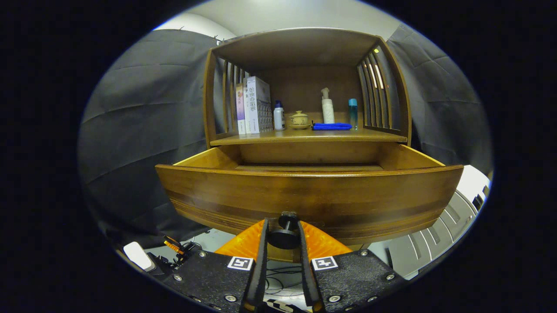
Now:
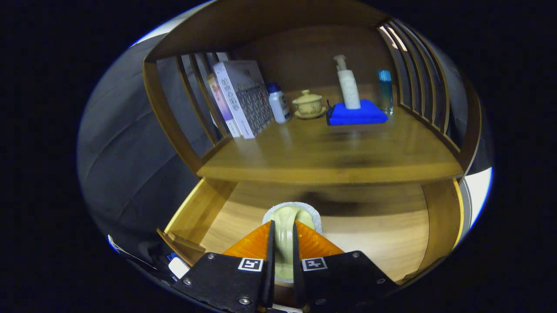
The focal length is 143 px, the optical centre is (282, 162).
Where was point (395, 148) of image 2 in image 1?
[355, 133]
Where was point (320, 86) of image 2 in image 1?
[308, 111]
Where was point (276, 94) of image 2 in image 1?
[279, 109]
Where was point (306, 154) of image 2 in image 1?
[299, 134]
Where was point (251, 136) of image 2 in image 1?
[257, 132]
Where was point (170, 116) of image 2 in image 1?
[212, 95]
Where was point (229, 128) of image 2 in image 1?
[238, 125]
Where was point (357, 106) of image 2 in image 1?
[332, 122]
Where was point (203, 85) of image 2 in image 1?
[232, 89]
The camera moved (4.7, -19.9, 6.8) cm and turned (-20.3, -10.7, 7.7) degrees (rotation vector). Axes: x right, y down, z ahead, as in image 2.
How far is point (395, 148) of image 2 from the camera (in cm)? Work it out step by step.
Same point in image 1: (355, 133)
Lens distortion: too large to triangulate
Estimated depth: about 17.9 cm
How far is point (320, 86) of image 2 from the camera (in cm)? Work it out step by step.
Same point in image 1: (308, 111)
Lens distortion: too large to triangulate
Estimated depth: about 37.6 cm
